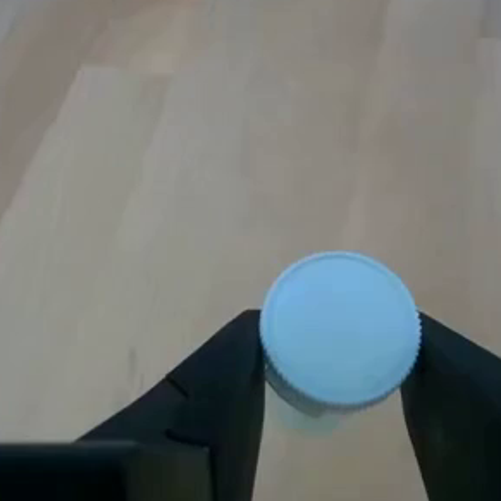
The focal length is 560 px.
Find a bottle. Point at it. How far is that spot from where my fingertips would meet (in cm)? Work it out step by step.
Where the fingertips would meet: at (333, 345), depth ≈ 11.0 cm
Bottle: at (340, 329), depth ≈ 9.1 cm
Forward = object depth - fingertip depth = 9.1 - 11.0 = -1.9 cm
Right of the fingertips ≈ -0.1 cm
Down from the fingertips ≈ -0.6 cm
Straight-line distance = √(forward² + right² + down²) = √((-1.9)² + (-0.1)² + (-0.6)²) = 2.0 cm
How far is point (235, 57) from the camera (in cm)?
27.2
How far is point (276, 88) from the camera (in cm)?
26.3
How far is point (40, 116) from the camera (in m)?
0.258
